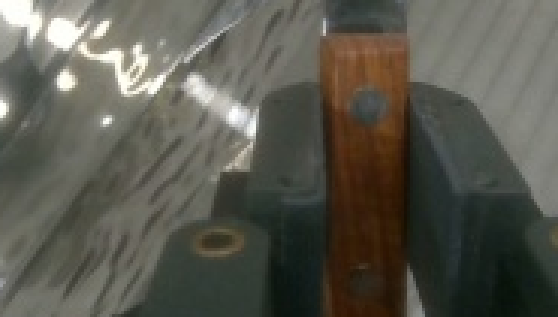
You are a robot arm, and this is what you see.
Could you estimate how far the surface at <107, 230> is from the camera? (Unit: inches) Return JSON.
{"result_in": 6.8}
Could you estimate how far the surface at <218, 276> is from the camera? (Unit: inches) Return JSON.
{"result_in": 2.5}
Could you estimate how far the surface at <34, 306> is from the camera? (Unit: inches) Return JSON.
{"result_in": 6.3}
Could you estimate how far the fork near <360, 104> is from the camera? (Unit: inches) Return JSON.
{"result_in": 3.3}
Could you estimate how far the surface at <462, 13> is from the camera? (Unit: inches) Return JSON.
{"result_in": 9.4}
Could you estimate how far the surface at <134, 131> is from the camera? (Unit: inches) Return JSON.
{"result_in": 6.3}
